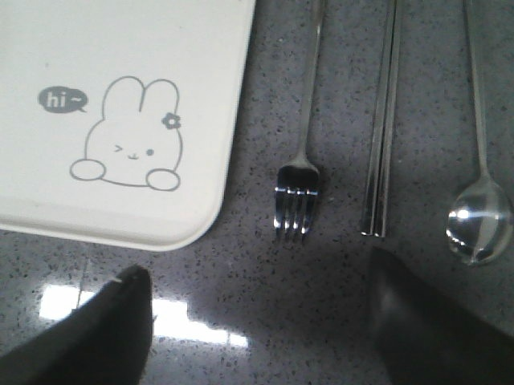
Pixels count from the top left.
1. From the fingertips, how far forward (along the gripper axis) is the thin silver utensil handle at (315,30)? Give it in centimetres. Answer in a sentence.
To be level with the thin silver utensil handle at (315,30), the gripper must still advance 18.0 cm.
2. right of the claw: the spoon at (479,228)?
yep
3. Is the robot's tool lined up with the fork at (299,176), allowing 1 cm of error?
nope
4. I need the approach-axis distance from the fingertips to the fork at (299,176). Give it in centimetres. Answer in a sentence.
To be level with the fork at (299,176), the gripper must still advance 12.4 cm.
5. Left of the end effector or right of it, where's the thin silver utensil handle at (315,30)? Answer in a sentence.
To grasp the thin silver utensil handle at (315,30), the jaws have to slide right.
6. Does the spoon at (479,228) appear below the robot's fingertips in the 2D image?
Nope.
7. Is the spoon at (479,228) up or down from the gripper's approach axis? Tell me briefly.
Go down.
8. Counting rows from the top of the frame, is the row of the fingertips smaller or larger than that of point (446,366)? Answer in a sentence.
The row number is smaller for the fingertips.
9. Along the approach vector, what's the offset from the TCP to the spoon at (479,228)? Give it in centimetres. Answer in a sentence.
Counting only the direction the gripper points, the spoon at (479,228) is ahead of the jaw tips by 10.9 cm.
